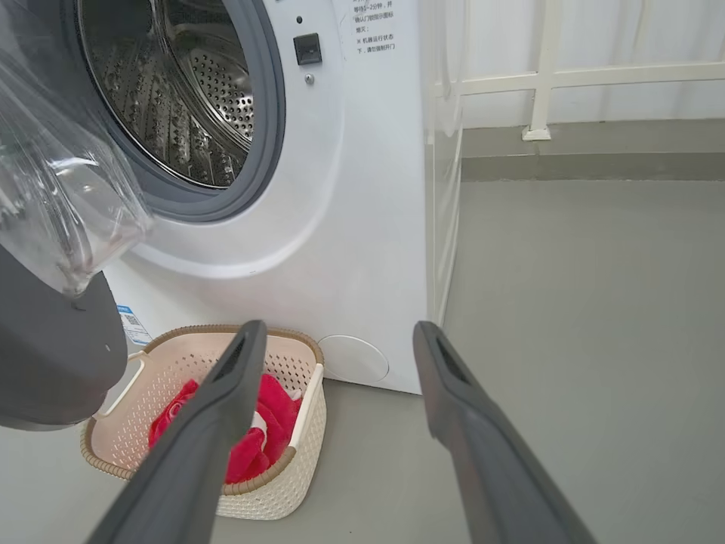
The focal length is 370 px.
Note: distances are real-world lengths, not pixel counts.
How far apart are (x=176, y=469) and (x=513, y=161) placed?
120.9 centimetres

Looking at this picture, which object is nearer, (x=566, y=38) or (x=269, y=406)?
(x=269, y=406)

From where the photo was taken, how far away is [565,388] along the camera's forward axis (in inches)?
22.57

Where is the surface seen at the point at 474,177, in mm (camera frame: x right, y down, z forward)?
(330, -279, 1173)

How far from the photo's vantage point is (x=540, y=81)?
1.12 meters

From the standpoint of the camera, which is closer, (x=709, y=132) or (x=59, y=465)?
(x=59, y=465)

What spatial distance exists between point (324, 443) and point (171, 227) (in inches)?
15.15

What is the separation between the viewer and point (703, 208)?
3.031 ft

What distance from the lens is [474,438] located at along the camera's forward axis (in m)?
0.07

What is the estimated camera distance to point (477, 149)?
1.20 meters

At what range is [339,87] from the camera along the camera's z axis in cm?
33.8

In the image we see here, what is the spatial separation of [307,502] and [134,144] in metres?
0.57

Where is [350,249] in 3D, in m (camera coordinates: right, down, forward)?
(-0.015, -0.025, 0.426)

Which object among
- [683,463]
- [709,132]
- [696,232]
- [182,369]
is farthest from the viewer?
[709,132]

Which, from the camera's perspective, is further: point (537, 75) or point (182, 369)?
point (537, 75)

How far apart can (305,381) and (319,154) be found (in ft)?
1.13

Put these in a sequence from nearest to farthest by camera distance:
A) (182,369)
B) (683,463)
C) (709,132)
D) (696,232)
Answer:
(683,463) → (182,369) → (696,232) → (709,132)

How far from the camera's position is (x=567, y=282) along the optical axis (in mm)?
764

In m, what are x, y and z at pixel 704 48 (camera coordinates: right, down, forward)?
(0.878, -0.573, 1.026)

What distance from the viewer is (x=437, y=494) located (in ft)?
1.52

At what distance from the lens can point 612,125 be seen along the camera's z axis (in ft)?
3.97

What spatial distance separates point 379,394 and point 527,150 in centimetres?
88.0

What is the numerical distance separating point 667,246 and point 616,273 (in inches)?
6.12
